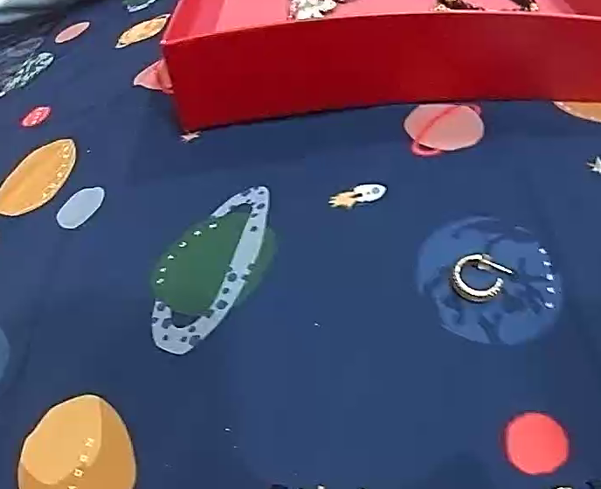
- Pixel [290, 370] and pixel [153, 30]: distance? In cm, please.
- Approximately 28 centimeters.
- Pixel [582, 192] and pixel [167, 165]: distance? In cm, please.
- Approximately 18 centimeters.
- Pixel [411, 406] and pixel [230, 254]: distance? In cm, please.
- Approximately 9 centimeters.
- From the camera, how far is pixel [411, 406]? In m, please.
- Looks like 0.15 meters.
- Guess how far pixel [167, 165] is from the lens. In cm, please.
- The depth is 24 centimeters.
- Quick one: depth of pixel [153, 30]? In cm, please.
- Roughly 34 centimeters from the viewpoint.
